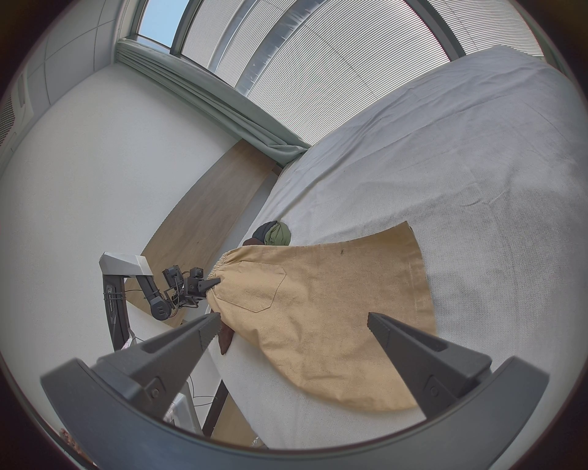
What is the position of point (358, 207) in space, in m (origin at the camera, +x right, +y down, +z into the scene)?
(0.150, -0.063, 0.346)

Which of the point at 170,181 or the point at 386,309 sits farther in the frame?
the point at 170,181

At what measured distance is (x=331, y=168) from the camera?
58.8 cm

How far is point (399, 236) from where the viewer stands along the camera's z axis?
0.22 meters

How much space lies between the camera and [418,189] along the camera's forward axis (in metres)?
0.24

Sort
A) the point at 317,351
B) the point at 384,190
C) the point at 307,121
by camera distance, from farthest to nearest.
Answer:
the point at 307,121 → the point at 384,190 → the point at 317,351

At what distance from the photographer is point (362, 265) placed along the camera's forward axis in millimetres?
249

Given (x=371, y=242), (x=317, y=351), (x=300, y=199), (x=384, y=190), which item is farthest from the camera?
(x=300, y=199)

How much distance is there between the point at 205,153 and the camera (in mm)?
1061

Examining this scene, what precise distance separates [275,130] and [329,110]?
441 mm

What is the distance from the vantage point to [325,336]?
0.22 metres

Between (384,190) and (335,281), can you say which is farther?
(384,190)

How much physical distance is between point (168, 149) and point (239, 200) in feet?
2.26

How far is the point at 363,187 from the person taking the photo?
0.37m

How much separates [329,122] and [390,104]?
56.6 centimetres

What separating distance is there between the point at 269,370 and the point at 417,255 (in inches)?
13.48

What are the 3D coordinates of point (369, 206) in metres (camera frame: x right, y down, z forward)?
(0.165, -0.062, 0.320)

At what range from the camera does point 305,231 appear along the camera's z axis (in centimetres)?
48.1

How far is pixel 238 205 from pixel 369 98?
1178mm

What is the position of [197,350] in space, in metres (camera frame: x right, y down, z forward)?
(-0.048, 0.058, 0.061)

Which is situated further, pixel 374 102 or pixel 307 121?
pixel 307 121

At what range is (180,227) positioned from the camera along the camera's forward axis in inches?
33.13

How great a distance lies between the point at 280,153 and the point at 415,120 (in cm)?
103.5
